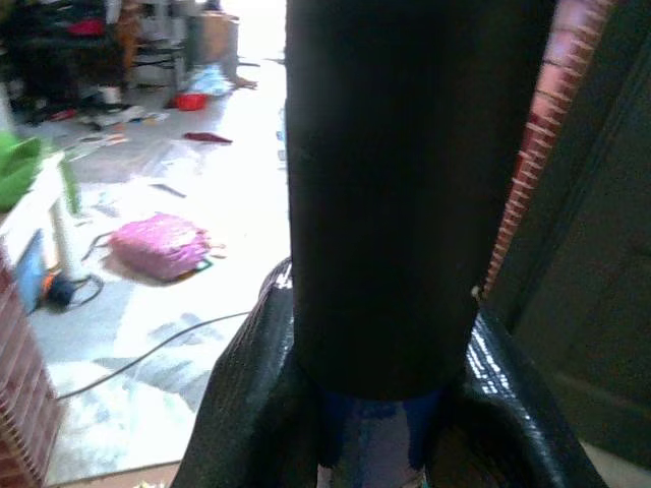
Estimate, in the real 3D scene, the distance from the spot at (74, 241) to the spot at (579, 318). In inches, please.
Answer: 51.5 inches.
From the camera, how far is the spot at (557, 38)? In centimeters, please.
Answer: 67.3 centimeters.
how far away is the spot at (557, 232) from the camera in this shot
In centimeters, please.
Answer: 81.6 centimeters.
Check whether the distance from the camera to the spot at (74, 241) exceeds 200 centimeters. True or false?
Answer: False.
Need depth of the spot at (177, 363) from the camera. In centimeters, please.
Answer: 105.0 centimeters.
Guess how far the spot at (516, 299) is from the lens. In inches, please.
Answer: 35.4 inches.
